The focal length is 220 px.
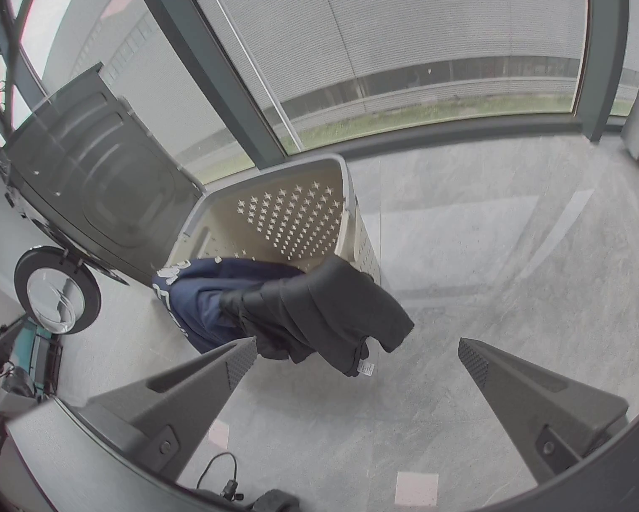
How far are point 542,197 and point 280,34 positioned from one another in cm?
106.7

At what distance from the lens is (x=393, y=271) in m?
0.584

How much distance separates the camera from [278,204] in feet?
1.609

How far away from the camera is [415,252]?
0.582 meters

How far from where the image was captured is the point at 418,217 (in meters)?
0.631

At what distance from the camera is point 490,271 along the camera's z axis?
1.500 feet

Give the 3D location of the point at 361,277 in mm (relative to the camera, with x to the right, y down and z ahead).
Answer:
(47, 25, 248)

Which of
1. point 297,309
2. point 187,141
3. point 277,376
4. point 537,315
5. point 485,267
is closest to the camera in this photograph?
point 297,309

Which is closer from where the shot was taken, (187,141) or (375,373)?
(375,373)

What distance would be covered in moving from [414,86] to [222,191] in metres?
0.784

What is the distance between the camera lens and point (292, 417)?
503mm

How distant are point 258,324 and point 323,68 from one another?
871 mm

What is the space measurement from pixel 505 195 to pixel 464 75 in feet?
1.634

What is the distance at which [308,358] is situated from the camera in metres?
0.564

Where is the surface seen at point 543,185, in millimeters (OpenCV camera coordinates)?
(731, -215, 466)

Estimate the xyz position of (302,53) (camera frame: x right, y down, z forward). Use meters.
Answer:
(-0.091, -0.735, 0.607)

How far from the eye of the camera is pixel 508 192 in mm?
520

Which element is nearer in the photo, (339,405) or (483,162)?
(339,405)

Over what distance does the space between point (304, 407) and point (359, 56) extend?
1.111m

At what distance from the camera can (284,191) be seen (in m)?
0.453

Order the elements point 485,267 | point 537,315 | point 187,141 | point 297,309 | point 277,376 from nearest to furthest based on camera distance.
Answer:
1. point 297,309
2. point 537,315
3. point 485,267
4. point 277,376
5. point 187,141

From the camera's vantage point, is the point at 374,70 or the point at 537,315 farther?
the point at 374,70

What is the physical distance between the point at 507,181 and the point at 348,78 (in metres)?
0.700
